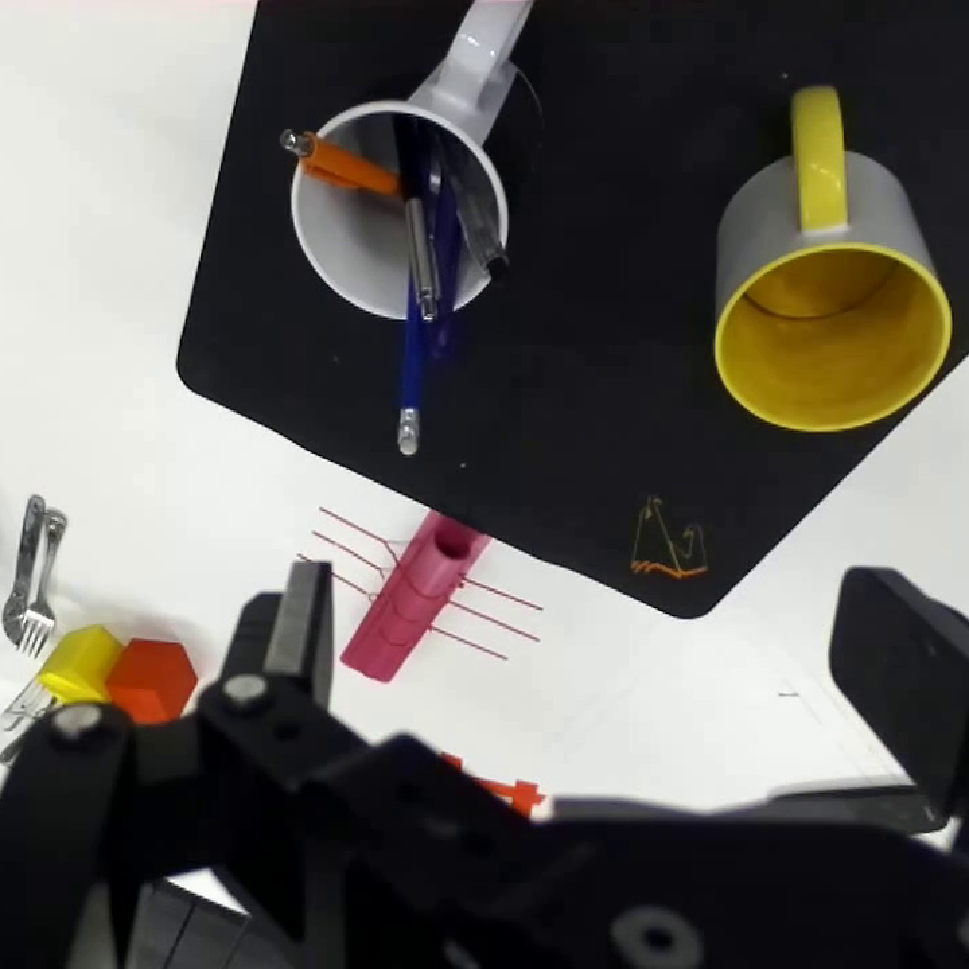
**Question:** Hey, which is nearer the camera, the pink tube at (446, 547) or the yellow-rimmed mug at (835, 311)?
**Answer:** the yellow-rimmed mug

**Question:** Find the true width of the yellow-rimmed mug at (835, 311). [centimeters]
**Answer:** 7.7 centimeters

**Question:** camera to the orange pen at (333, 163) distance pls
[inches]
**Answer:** 14.9 inches

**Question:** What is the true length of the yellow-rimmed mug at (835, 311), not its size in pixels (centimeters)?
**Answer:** 11.9 centimeters

